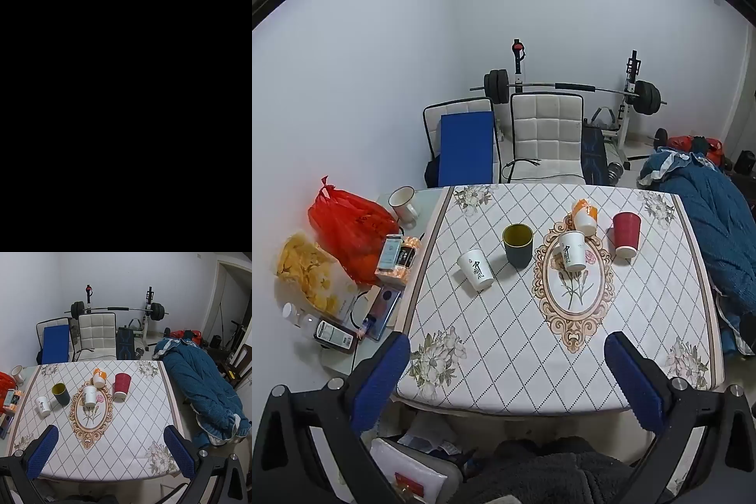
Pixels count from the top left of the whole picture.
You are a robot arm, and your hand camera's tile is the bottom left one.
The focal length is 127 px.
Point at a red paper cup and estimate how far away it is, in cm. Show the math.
Position in the image: (122, 385)
Edges: (119, 398), (123, 373)
Size in the image = √((123 − 119)² + (398 − 373)²) = 25 px
Real size ≈ 13.5 cm
Distance = focal length × real size ÷ size in the image = 127 × 13.5 ÷ 25 = 68.6 cm
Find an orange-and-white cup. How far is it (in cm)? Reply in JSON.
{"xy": [100, 377], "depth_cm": 65.8}
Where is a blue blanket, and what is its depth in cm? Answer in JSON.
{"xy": [204, 390], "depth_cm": 105.8}
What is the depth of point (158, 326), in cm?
229.6
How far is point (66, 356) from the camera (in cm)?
122.2
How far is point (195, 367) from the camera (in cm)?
133.7
